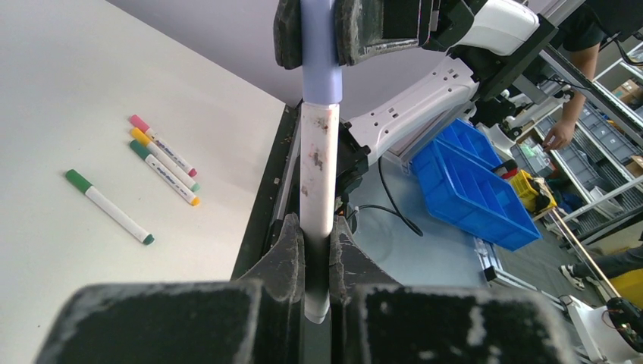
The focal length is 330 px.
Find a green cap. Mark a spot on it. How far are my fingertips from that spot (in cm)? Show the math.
Where the fingertips would meet: pixel (320, 222), depth ≈ 14.9 cm
Green cap: pixel (78, 180), depth ≈ 36.6 cm
Ahead = object depth − fingertip depth = 36.6 − 14.9 = 21.7 cm
Right of the fingertips ≈ -27.7 cm
Down from the fingertips ≈ -2.1 cm
Straight-line distance = √(ahead² + right² + down²) = √(21.7² + (-27.7)² + (-2.1)²) = 35.3 cm
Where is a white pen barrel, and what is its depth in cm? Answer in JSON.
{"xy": [317, 174], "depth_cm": 10.6}
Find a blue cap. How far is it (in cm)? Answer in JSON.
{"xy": [321, 61], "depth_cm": 9.4}
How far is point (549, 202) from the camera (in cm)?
384.5
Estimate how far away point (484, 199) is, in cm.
89.4
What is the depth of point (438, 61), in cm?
70.7
